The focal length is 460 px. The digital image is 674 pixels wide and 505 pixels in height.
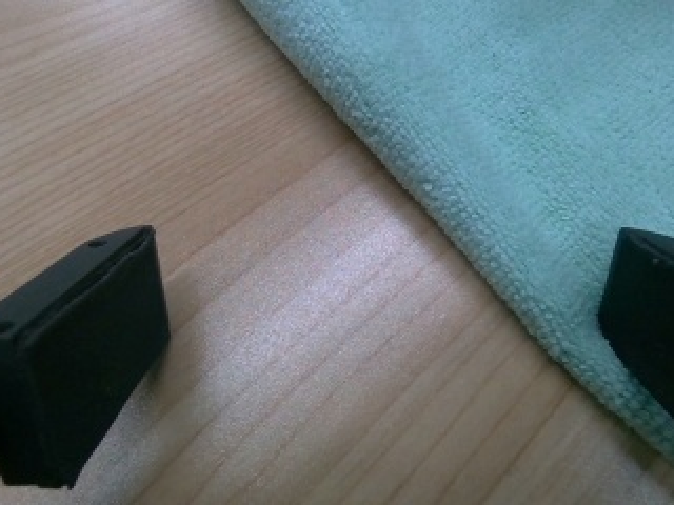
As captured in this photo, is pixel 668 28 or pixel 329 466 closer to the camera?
pixel 329 466

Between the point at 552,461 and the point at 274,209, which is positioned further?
the point at 274,209

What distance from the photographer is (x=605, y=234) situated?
9.6 cm

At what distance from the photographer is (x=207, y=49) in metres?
0.129

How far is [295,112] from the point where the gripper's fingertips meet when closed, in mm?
51

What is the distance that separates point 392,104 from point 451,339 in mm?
53

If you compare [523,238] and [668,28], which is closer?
[523,238]

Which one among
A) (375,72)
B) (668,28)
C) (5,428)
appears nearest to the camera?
(5,428)

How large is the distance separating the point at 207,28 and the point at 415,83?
0.219ft

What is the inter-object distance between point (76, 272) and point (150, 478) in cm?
4.3

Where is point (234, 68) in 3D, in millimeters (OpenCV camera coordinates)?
(-28, -51, 127)

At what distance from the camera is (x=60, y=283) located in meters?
0.067

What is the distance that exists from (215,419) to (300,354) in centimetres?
2.1

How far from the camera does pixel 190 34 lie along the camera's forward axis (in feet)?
0.433

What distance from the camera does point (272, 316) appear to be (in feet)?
0.324

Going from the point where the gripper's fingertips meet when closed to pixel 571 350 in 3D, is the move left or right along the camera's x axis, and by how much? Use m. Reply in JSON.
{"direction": "right", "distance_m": 0.031}

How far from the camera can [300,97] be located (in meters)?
0.123

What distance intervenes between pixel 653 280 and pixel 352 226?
2.37 inches

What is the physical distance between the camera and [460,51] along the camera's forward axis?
11.7 cm

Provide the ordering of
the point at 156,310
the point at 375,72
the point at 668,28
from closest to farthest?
the point at 156,310
the point at 375,72
the point at 668,28

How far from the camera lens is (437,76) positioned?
109mm

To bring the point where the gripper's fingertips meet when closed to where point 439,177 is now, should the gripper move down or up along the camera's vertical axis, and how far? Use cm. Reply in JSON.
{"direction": "up", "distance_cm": 2.4}

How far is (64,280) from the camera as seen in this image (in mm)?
67

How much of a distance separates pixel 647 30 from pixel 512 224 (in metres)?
0.086

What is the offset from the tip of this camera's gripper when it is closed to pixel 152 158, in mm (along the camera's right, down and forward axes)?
(-59, -31, 2)

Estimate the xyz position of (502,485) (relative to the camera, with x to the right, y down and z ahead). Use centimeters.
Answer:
(3.1, 4.4, 8.5)

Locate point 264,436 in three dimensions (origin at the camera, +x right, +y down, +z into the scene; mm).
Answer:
(-14, 36, 89)
